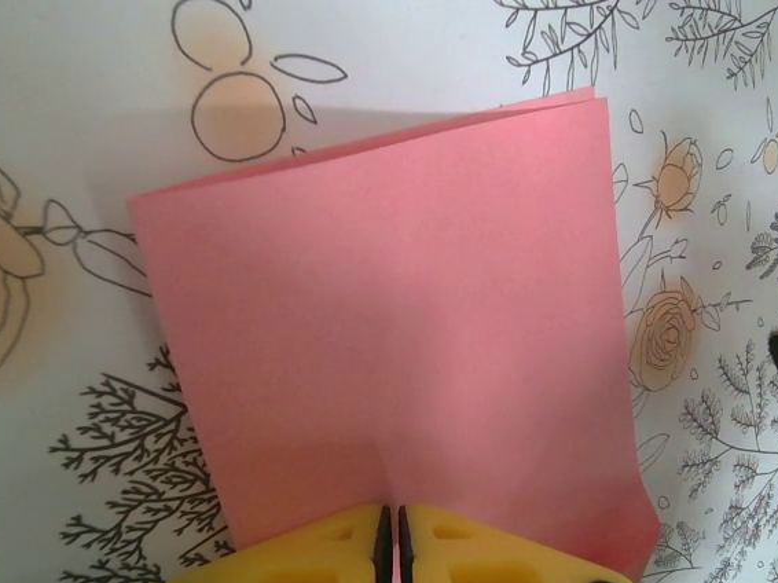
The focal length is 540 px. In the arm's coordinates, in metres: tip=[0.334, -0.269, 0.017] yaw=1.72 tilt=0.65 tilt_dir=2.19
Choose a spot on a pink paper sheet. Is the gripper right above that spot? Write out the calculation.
Pink paper sheet: at (393, 316)
Spot straight below the gripper: (387, 521)
Error right in the picture ≈ -0.001 m
Error up in the picture ≈ 0.038 m
Picture right, in the arm's axes = (cos(yaw), sin(yaw)) = (cos(1.72), sin(1.72)) = (-0.149, 0.989)
Picture up, in the arm's axes = (-sin(yaw), cos(yaw)) = (-0.989, -0.149)
Move = error right · picture right + error up · picture up = -0.001 · (-0.149, 0.989) + 0.038 · (-0.989, -0.149) = (-0.037, -0.007) m
Goal = tip + move = (0.334, -0.269) + (-0.037, -0.007) = (0.297, -0.276) m
Length of the move = √((-0.037)² + (-0.007)²) = 0.038 m
Lined up (within 0.02 m)? 0.038 ≥ 0.02, so no
